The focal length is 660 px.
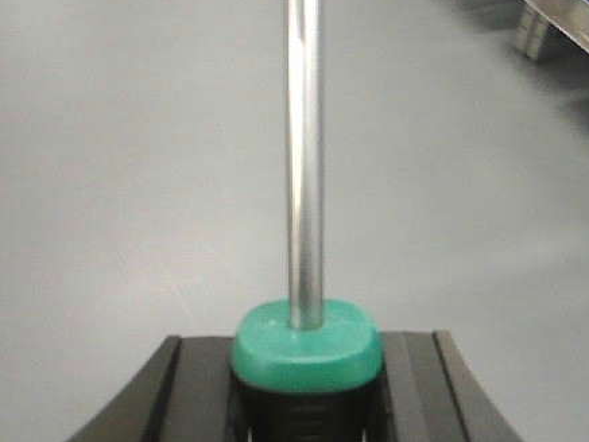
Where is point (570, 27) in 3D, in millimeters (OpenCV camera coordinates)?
(730, -511, 1748)

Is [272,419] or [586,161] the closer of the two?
[272,419]

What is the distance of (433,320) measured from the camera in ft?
4.735

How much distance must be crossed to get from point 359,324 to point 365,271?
4.684 feet

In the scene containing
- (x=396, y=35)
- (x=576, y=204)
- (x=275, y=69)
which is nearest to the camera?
(x=576, y=204)

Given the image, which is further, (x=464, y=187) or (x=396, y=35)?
(x=396, y=35)

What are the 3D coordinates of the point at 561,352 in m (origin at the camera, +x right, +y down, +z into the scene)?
(0.563, 0.277, 1.405)

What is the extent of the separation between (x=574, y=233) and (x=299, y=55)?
169.1 centimetres

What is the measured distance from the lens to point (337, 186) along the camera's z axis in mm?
1718

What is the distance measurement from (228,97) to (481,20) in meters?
0.995

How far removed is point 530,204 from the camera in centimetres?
171.1

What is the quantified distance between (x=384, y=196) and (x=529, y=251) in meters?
0.375

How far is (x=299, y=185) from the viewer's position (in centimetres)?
11.1

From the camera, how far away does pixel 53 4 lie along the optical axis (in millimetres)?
2234

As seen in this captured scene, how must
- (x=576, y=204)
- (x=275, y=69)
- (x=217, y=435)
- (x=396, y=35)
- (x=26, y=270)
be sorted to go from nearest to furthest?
(x=217, y=435), (x=26, y=270), (x=576, y=204), (x=275, y=69), (x=396, y=35)

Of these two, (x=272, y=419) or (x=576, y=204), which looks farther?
(x=576, y=204)

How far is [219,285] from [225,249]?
104 mm

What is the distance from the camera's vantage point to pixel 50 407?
1.269 m

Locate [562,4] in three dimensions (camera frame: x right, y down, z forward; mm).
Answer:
(712, -575, 1757)

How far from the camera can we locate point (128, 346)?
1.363m

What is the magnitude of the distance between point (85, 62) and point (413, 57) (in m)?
1.024

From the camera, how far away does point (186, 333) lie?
1396 mm

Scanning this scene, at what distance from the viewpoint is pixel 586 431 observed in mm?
1287
